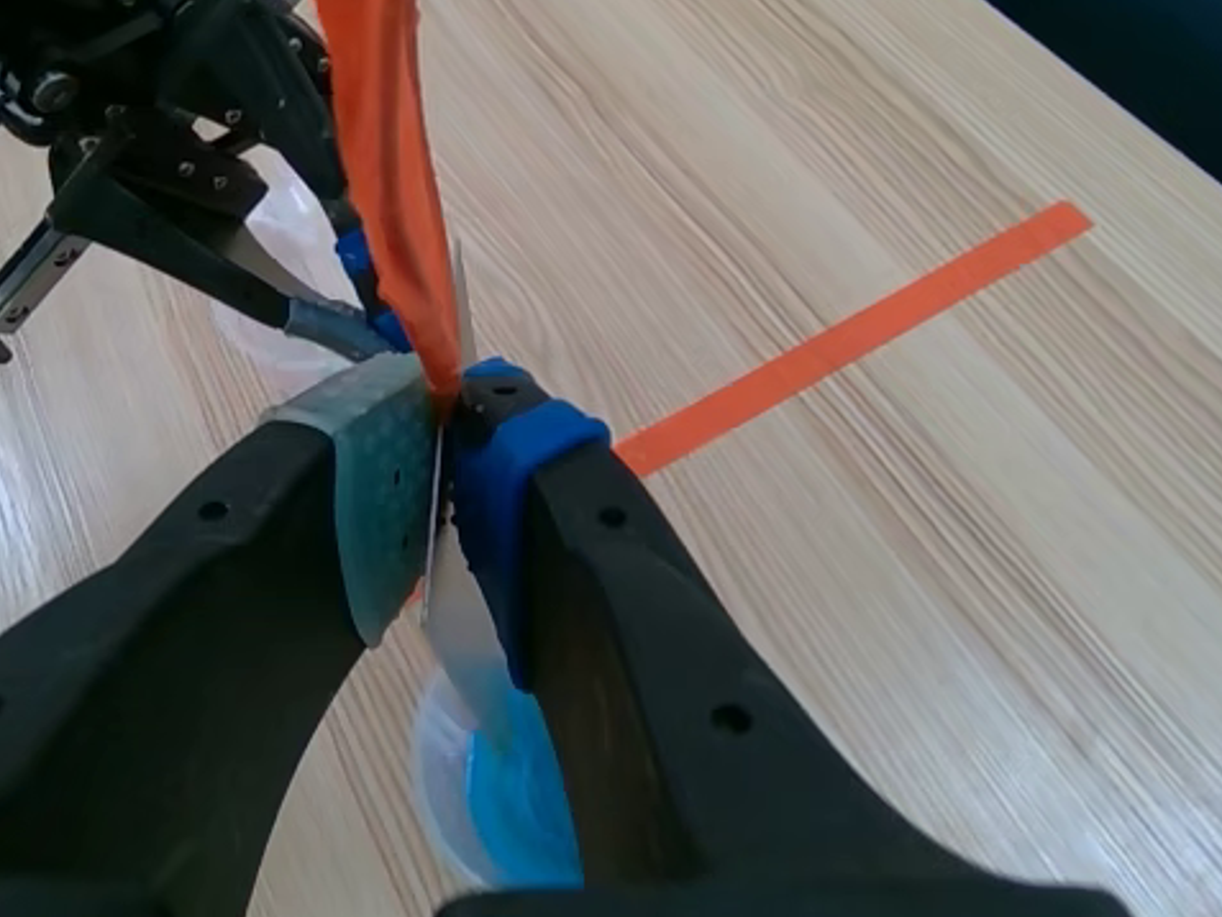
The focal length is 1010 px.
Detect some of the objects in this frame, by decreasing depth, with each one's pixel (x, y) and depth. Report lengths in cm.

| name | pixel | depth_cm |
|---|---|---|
| clear plastic cup | [290, 221] | 53.6 |
| orange tape strip | [651, 449] | 44.8 |

